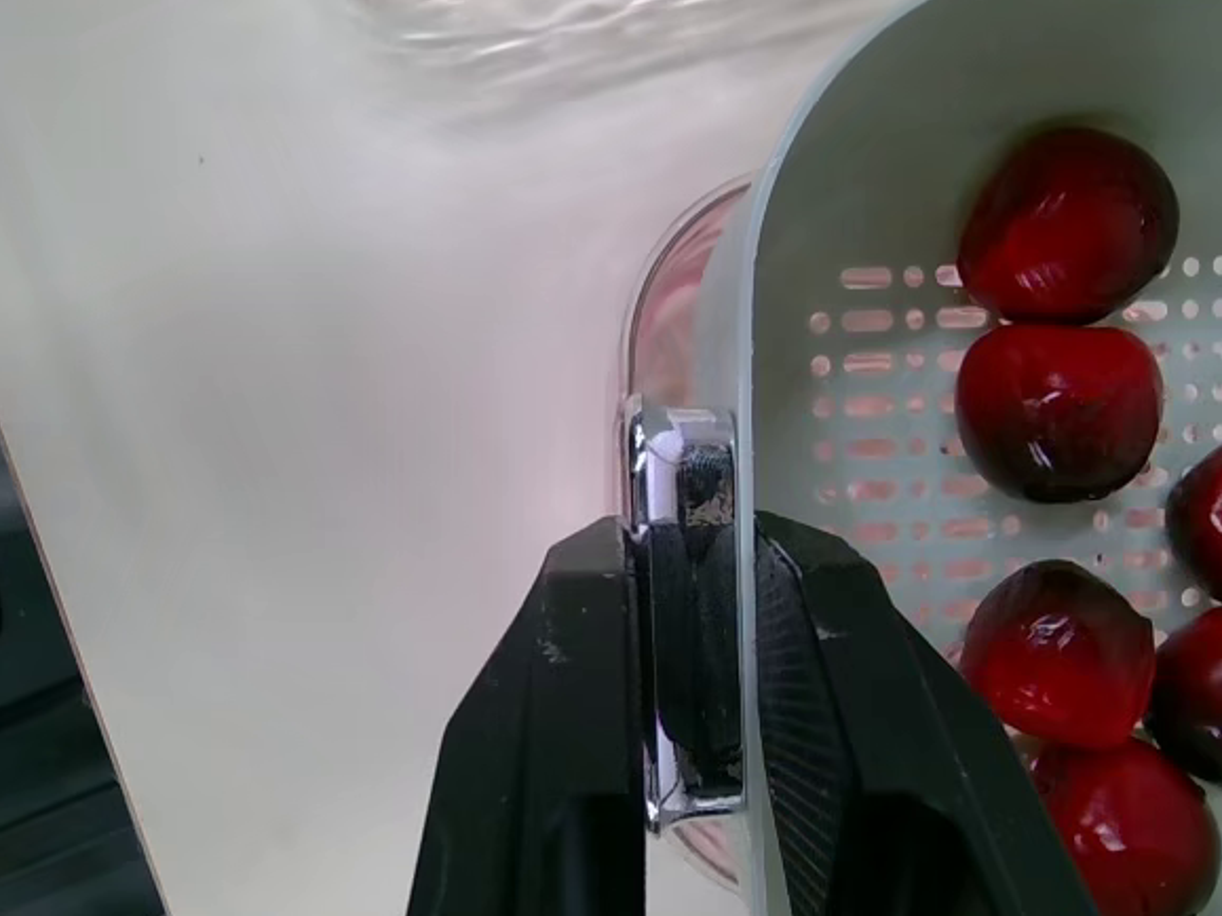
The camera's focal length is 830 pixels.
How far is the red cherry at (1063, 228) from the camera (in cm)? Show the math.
Physical size ~ 3.0 cm
Opposite edges: (984, 189), (1156, 275)
Apparent size = sqrt((1156 - 984)**2 + (275 - 189)**2) = 192 px
Distance from the camera = focal length * physical size / apparent size = 830 * 3.0 / 192 = 13.0 cm
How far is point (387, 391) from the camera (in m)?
0.232
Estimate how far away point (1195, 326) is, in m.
0.144
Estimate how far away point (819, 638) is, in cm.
6.9
